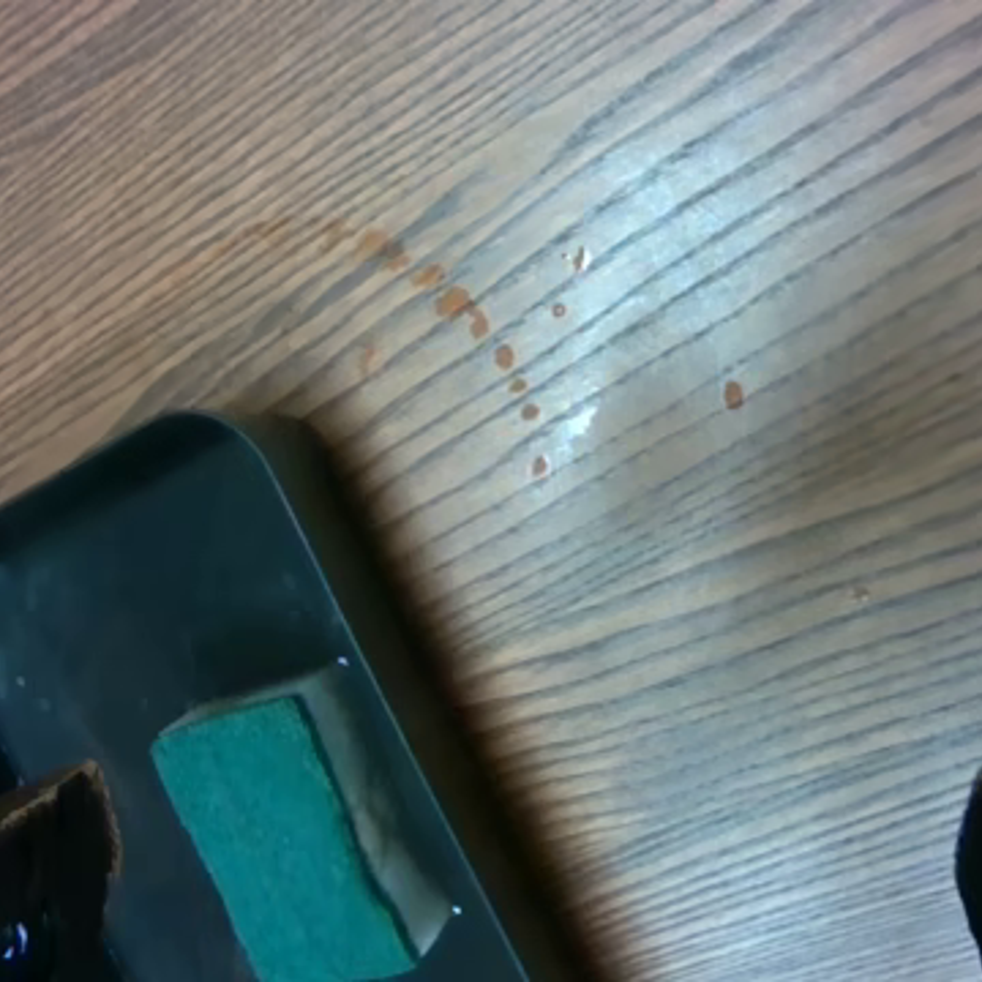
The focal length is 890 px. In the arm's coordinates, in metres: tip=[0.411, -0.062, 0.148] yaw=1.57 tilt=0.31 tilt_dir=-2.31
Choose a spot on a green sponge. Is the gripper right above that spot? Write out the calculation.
Green sponge: at (276, 827)
Spot straight below the gripper: (667, 495)
Offset right in the picture ≈ -0.108 m
Offset up in the picture ≈ -0.101 m
Picture right, in the arm's axes = (cos(yaw), sin(yaw)) = (cos(1.57), sin(1.57)) = (0.001, 1.000)
Picture up, in the arm's axes = (-sin(yaw), cos(yaw)) = (-1.000, 0.001)
Move = offset right × picture right + offset up × picture up = -0.108 × (0.001, 1.000) + (-0.101) × (-1.000, 0.001) = (0.101, -0.108) m
Goal = tip + move = (0.411, -0.062) + (0.101, -0.108) = (0.512, -0.170) m
Length of the move = √(0.101² + (-0.108)²) = 0.148 m
Lined up (within 0.02 m)? 0.148 ≥ 0.02, so no
